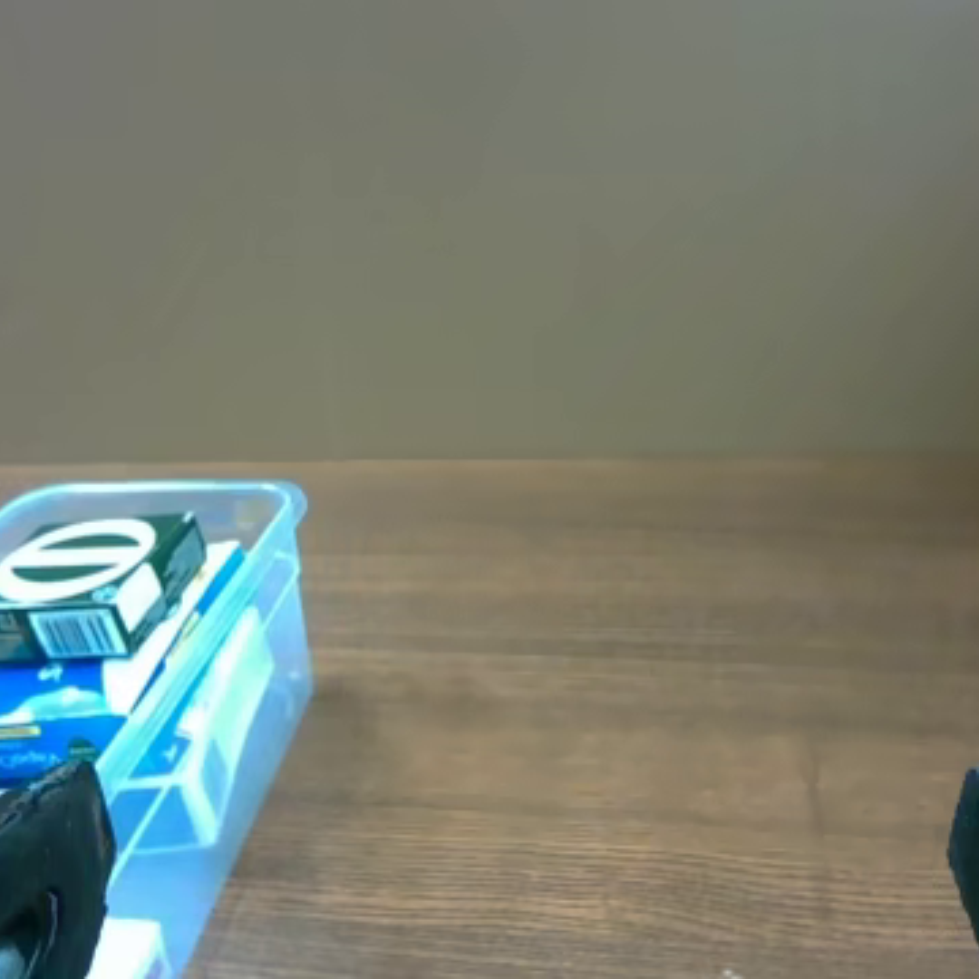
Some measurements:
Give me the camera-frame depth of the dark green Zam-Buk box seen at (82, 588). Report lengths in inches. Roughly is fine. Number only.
12
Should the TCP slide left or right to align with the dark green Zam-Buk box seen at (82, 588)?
left
